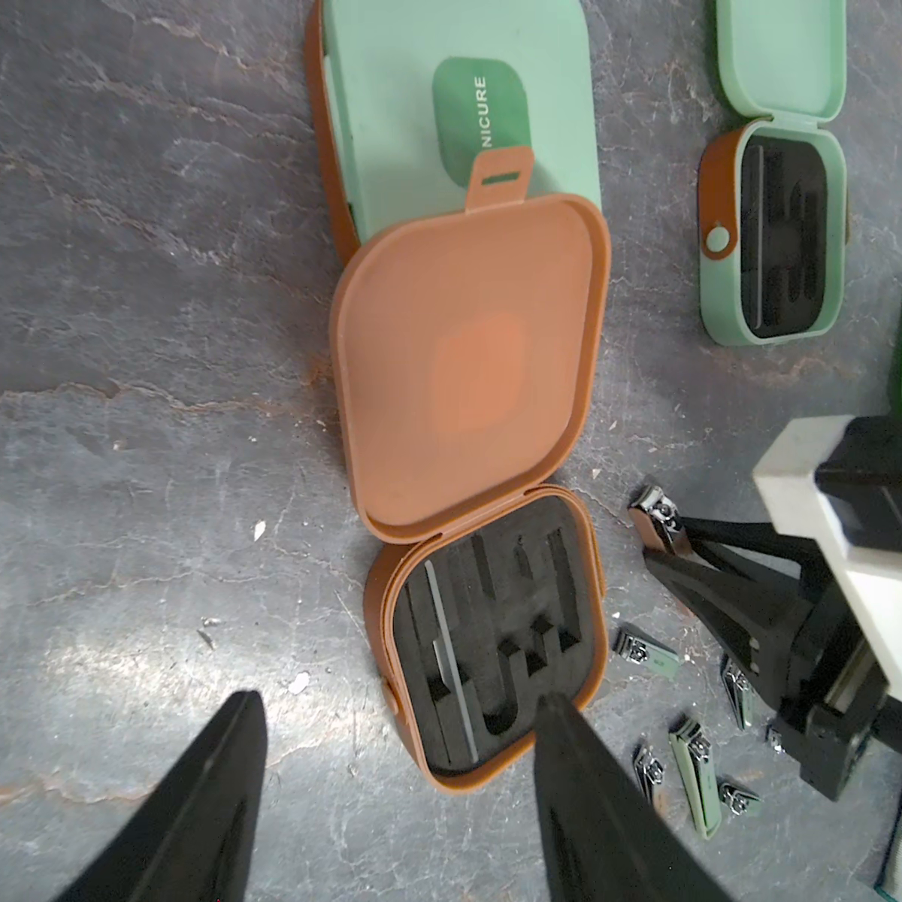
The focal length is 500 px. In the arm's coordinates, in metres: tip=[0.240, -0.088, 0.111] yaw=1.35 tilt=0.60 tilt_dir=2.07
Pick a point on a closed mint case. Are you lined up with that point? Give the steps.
Closed mint case: pixel (455, 103)
Going straight down, the gripper lands at: (268, 564)
Error right in the image: about 0.060 m
Error up in the image: about 0.151 m
Image right, in the arm's axes = (cos(yaw), sin(yaw)) = (cos(1.35), sin(1.35)) = (0.219, 0.976)
Image up, in the arm's axes = (-sin(yaw), cos(yaw)) = (-0.976, 0.219)
Move = error right * image right + error up * image up = 0.060 * (0.219, 0.976) + 0.151 * (-0.976, 0.219) = (-0.134, 0.092) m
New position = tip + move = (0.240, -0.088) + (-0.134, 0.092) = (0.106, 0.004) m
Distance to move = sqrt((-0.134)^2 + 0.092^2) = 0.163 m
Lined up (within 0.02 m)? 0.163 >= 0.02, so no
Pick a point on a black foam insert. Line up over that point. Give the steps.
Black foam insert: pixel (494, 648)
Going straight down, the gripper lands at: (268, 564)
Error right in the image: about 0.093 m
Error up in the image: about -0.045 m
Image right, in the arm's axes = (cos(yaw), sin(yaw)) = (cos(1.35), sin(1.35)) = (0.219, 0.976)
Image up, in the arm's axes = (-sin(yaw), cos(yaw)) = (-0.976, 0.219)
Move = error right * image right + error up * image up = 0.093 * (0.219, 0.976) + (-0.045) * (-0.976, 0.219) = (0.064, 0.081) m
New position = tip + move = (0.240, -0.088) + (0.064, 0.081) = (0.304, -0.007) m
Distance to move = sqrt(0.064^2 + 0.081^2) = 0.103 m
Lined up to begin with (within 0.02 m)? 0.103 >= 0.02, so no
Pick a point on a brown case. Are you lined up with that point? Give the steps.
Brown case: pixel (472, 367)
Going straight down, the gripper lands at: (268, 564)
Error right in the image: about 0.064 m
Error up in the image: about 0.067 m
Image right, in the arm's axes = (cos(yaw), sin(yaw)) = (cos(1.35), sin(1.35)) = (0.219, 0.976)
Image up, in the arm's axes = (-sin(yaw), cos(yaw)) = (-0.976, 0.219)
Move = error right * image right + error up * image up = 0.064 * (0.219, 0.976) + 0.067 * (-0.976, 0.219) = (-0.051, 0.077) m
New position = tip + move = (0.240, -0.088) + (-0.051, 0.077) = (0.189, -0.011) m
Distance to move = sqrt((-0.051)^2 + 0.077^2) = 0.092 m
Lined up (within 0.02 m)? 0.092 >= 0.02, so no
